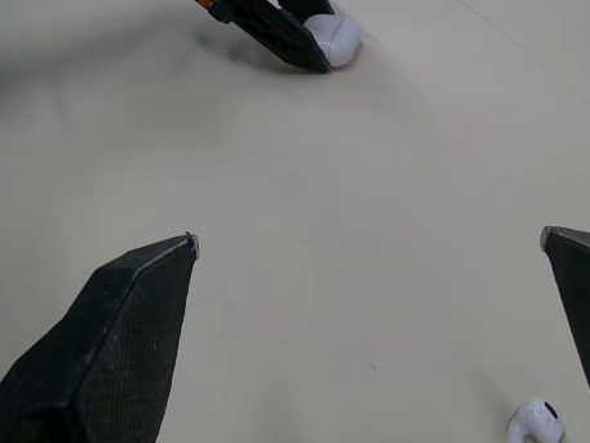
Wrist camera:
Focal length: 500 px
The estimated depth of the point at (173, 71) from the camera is 35.2 centimeters.
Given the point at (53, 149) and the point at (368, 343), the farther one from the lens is the point at (53, 149).
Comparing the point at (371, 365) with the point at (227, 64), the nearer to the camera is the point at (371, 365).
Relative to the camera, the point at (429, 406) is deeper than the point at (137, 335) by 12.3 centimeters.
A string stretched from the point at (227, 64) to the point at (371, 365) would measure 23.7 centimeters.
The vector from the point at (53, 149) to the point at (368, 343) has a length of 21.9 centimeters.
